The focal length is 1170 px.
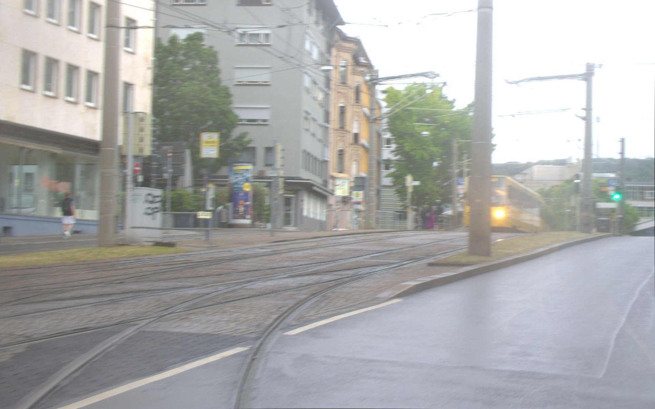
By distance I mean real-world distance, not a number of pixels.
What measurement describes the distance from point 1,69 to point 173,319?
28888mm

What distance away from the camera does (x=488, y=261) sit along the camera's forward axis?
2454 centimetres

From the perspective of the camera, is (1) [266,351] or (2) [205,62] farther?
(2) [205,62]

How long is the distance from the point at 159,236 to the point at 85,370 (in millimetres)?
21541

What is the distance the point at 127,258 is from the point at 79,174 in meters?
27.0

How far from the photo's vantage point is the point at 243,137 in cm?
7860

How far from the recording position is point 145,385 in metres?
8.90

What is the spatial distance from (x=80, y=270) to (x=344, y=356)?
12.4 meters

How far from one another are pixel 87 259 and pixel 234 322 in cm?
1281

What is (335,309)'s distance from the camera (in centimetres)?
1495

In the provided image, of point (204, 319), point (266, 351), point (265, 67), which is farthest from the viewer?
point (265, 67)

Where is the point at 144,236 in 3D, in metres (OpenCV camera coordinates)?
(-4.79, 0.95, 30.88)

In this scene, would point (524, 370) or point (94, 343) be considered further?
point (94, 343)

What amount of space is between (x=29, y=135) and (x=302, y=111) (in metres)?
36.2

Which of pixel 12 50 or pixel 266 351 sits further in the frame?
pixel 12 50

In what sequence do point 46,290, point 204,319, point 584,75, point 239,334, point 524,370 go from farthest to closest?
point 584,75, point 46,290, point 204,319, point 239,334, point 524,370

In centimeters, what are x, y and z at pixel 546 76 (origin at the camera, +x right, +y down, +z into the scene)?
(1010, -563, 5343)

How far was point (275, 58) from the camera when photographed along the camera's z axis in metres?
78.6

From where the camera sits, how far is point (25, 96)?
137 feet

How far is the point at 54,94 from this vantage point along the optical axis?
43.4m

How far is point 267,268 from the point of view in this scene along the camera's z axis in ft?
76.9

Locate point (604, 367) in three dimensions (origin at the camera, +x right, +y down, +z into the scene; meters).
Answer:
(2.59, 1.55, 10.87)

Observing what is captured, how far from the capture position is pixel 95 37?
46.3 metres
